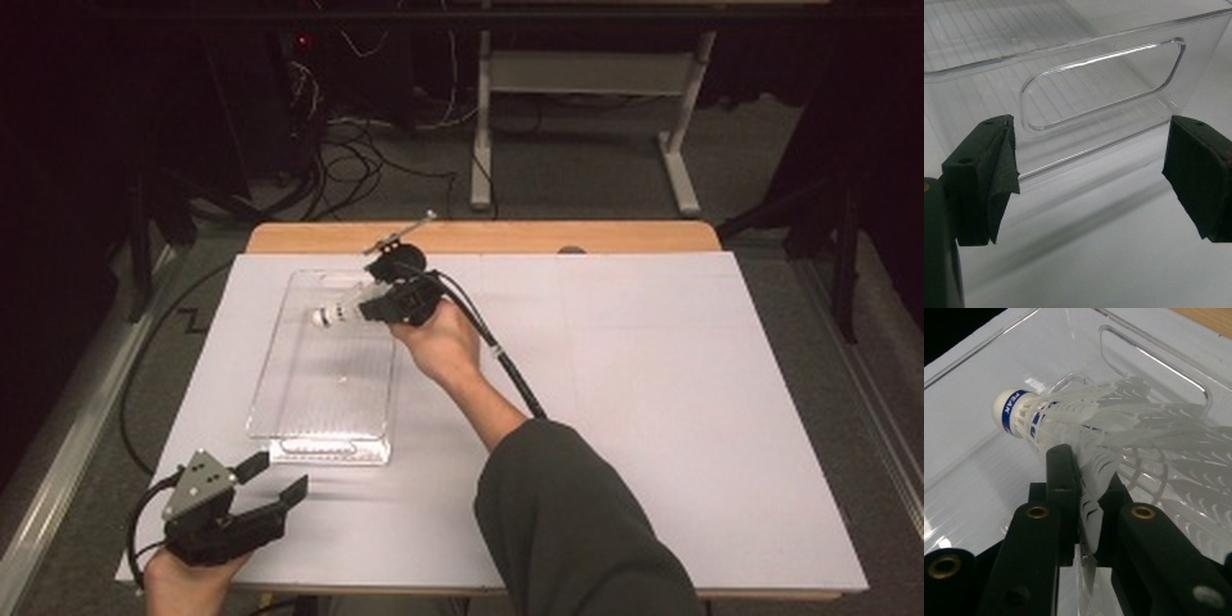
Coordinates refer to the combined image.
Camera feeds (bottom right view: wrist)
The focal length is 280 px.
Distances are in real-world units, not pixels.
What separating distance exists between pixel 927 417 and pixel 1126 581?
0.820 ft

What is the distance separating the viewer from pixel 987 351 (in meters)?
0.28

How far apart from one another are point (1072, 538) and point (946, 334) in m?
0.32

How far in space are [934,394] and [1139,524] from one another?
263 millimetres

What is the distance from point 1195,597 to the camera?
49mm

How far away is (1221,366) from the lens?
0.793ft

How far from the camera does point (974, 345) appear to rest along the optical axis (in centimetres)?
28.9

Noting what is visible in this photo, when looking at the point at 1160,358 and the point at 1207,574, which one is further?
the point at 1160,358

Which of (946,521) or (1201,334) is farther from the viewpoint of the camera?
(1201,334)

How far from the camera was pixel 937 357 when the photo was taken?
0.31 m

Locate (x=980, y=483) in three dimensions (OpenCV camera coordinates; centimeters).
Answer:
(-7.7, 1.7, 21.6)

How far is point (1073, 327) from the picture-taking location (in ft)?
0.93

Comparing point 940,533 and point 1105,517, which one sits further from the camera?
point 940,533

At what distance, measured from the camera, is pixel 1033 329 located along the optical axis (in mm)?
289

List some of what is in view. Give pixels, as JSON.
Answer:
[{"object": "white shuttlecock", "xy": [1140, 445]}]

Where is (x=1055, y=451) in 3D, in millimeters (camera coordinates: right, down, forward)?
(-9, -4, 108)

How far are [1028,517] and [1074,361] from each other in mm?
222

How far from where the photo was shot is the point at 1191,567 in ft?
0.18
